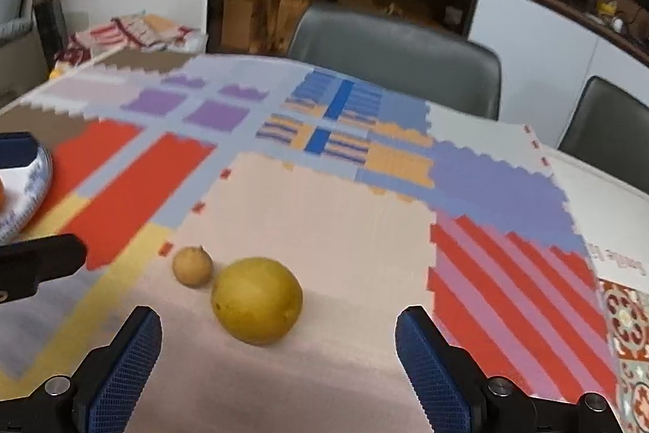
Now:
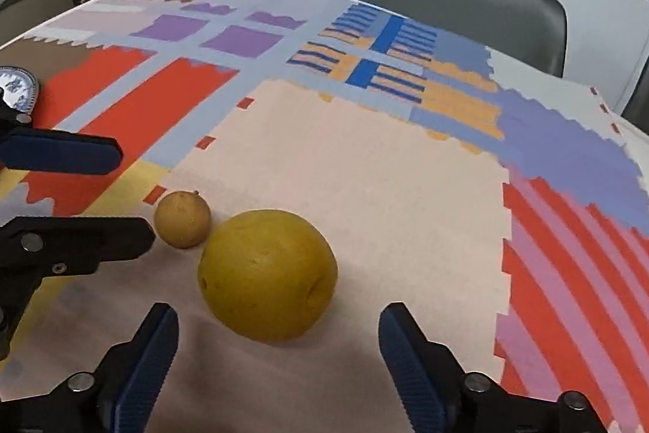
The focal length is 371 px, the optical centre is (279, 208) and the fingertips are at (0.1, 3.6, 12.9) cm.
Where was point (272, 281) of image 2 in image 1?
[261, 301]
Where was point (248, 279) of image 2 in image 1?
[245, 301]
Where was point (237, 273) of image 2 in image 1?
[238, 298]
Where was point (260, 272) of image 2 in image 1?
[252, 297]
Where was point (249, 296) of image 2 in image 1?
[247, 312]
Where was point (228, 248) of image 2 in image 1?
[231, 283]
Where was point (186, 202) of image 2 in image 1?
[195, 254]
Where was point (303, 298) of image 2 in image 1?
[281, 311]
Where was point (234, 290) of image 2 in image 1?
[238, 309]
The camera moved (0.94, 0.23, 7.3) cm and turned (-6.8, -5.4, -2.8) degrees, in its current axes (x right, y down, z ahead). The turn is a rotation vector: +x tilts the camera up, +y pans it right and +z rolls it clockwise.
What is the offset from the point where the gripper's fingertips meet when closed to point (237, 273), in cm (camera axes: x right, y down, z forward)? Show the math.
Same point in image 1: (238, 298)
Lens distortion: small
Without the rotation = (238, 298) rotated by (6.8, 5.4, 2.8) degrees = (270, 251)
Shift in x = 270 - 237 = 33 px
Pixels from centre = 270 - 279 = -9 px
Depth = (focal length * move right - pixels from centre * move ahead) / shift = (371 * 0.94 - (-9) * 7.3) / 33 = (348.74 - (-65.7)) / 33 = 414.44 / 33 = 12.6 cm
Right of the camera = (x - centre x) * depth / focal length = (237 - 279) * 12.6 / 371 = -1.4 cm
Down from the camera = (y - centre y) * depth / focal length = (273 - 208) * 12.6 / 371 = 2.2 cm
Offset = (right, down, depth) - fingertips = (-1.4, 2.2, 12.6) - (0.1, 3.6, 12.9) = (-1.5, -1.4, -0.3) cm
Would the fingertips close on that exact spot? maybe
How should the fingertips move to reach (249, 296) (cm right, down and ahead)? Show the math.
Same point in image 1: (247, 312)
Lens distortion: small
Without the rotation = (247, 312) rotated by (6.8, 5.4, 2.8) degrees = (279, 265)
Shift in y = 265 - 296 = -31 px
Pixels from centre = 265 - 208 = 57 px
Depth = (focal length * move down - pixels from centre * move ahead) / shift = (371 * 0.23 - 57 * 7.3) / (-31) = (85.33 - 416.1) / (-31) = -330.77 / (-31) = 10.7 cm
Right of the camera = (x - centre x) * depth / focal length = (249 - 279) * 10.7 / 371 = -0.9 cm
Down from the camera = (y - centre y) * depth / focal length = (296 - 208) * 10.7 / 371 = 2.5 cm
Offset = (right, down, depth) - fingertips = (-0.9, 2.5, 10.7) - (0.1, 3.6, 12.9) = (-1.0, -1.1, -2.2) cm
Would the fingertips close on that exact spot? maybe
